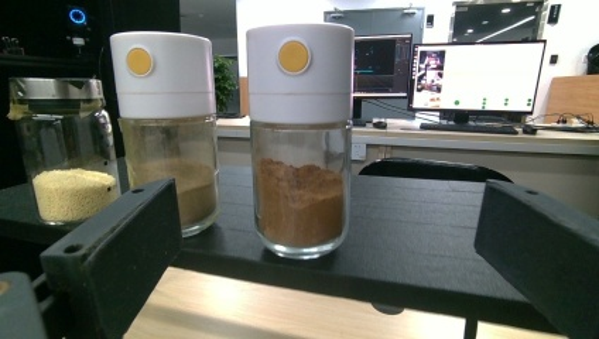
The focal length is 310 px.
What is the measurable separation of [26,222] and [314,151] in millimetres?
235

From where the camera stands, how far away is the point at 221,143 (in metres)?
1.732

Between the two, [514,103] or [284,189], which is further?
[514,103]

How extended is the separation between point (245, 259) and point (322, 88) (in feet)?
0.356

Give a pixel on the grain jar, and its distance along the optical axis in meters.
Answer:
(67,160), 0.218 meters

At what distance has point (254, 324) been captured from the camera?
1.383 ft

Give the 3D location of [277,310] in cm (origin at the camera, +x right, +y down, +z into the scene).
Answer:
(-3.1, 20.7, 44.7)

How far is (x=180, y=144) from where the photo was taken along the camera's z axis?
0.609ft

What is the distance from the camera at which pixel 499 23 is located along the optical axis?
12.682 feet

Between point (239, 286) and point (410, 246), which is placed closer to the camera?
point (410, 246)

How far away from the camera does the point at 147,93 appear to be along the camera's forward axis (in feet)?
0.567

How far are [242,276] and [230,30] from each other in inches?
205.28

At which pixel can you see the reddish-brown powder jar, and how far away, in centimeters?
(300,149), 15.7 centimeters

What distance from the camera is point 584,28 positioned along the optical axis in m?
3.549

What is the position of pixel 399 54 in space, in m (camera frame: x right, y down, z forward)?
(0.555, -0.631, 1.689)

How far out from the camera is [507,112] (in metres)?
1.540

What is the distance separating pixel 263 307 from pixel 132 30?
1.436 m

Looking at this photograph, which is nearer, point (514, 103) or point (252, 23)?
point (514, 103)

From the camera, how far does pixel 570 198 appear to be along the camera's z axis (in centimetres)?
133.5
